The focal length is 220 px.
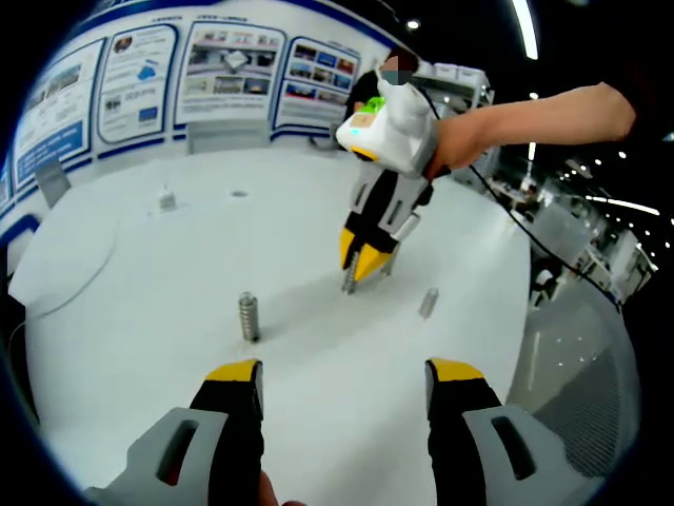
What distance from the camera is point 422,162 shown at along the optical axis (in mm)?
172

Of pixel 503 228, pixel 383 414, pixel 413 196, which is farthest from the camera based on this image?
pixel 503 228

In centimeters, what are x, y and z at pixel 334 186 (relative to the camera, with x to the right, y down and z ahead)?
(-1.9, -20.6, 61.9)

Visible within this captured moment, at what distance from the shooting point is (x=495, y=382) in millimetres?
187

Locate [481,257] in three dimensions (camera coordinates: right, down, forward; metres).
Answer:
(0.332, 0.000, 0.453)

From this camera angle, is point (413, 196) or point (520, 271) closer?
point (413, 196)

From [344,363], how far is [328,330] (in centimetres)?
4.1

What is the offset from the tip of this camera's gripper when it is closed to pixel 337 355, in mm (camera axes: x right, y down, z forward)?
(-7, 34, 83)

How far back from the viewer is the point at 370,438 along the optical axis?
135mm

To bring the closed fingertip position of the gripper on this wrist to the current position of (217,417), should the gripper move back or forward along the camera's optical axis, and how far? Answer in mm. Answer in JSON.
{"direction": "back", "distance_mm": 63}

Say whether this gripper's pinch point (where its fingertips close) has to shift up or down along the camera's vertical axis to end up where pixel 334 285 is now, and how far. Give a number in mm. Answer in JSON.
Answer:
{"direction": "up", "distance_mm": 24}

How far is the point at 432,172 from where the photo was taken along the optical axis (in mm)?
193

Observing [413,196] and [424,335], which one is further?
[424,335]

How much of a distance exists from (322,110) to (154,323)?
8.571 ft

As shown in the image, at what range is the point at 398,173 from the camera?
201 mm

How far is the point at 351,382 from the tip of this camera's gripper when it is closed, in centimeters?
8.1

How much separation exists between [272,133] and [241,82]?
0.656 metres

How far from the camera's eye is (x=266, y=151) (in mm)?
899

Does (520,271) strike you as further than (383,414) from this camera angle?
Yes

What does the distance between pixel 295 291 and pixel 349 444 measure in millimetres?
176

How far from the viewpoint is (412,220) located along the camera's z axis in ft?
0.655

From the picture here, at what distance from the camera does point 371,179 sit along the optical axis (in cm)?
22.4

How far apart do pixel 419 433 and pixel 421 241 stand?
0.364m

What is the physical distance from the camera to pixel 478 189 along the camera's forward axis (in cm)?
281.5

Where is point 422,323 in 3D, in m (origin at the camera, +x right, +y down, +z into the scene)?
(0.101, 0.080, 0.255)

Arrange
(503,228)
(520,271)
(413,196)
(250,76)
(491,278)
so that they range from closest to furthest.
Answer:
(413,196), (491,278), (520,271), (503,228), (250,76)

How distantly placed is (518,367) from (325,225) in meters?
0.404
